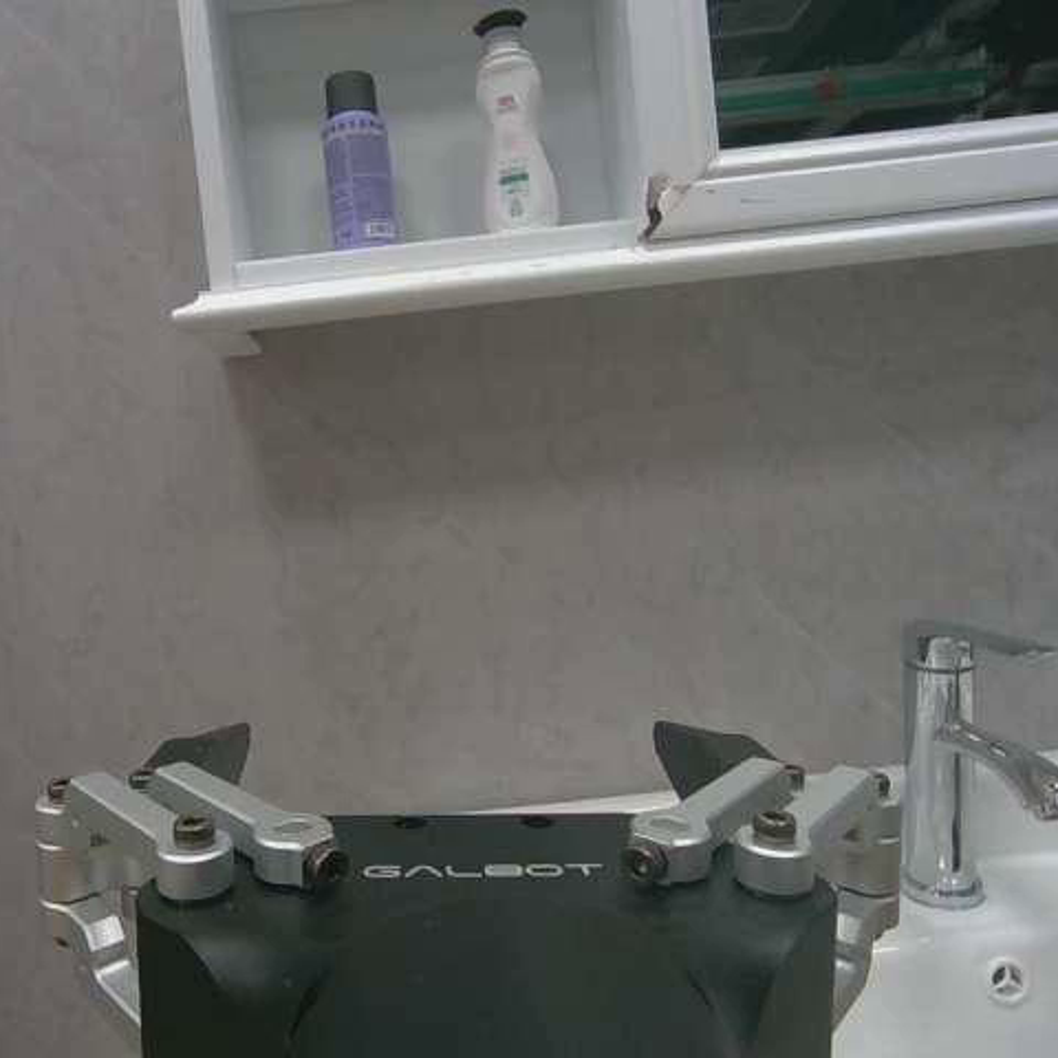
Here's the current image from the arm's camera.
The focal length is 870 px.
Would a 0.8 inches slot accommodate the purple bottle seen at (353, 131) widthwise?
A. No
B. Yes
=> A
